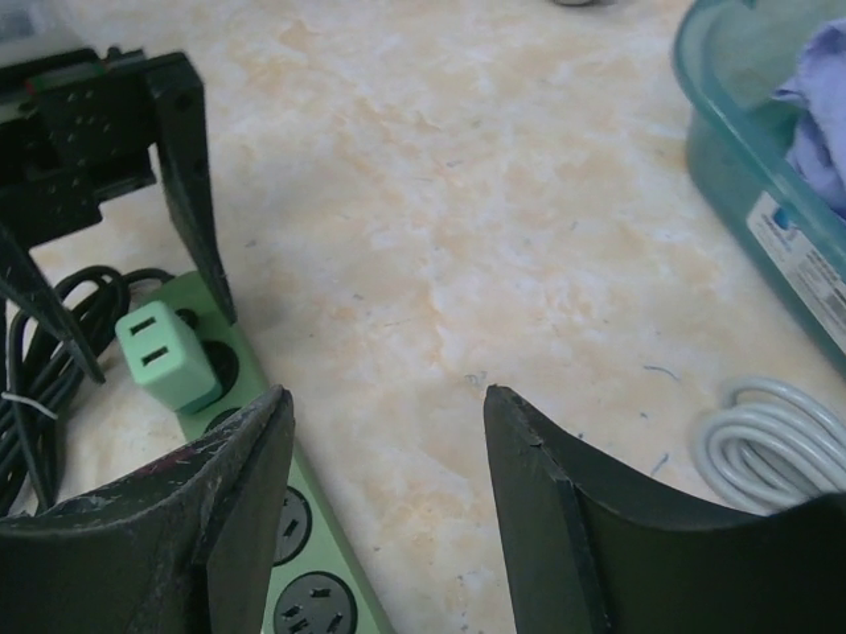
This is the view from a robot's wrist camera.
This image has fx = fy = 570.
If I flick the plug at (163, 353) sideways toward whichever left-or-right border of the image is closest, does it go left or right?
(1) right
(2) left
2
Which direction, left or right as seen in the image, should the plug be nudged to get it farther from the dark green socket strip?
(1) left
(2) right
1
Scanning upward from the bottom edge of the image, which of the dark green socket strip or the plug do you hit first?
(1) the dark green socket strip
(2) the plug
1
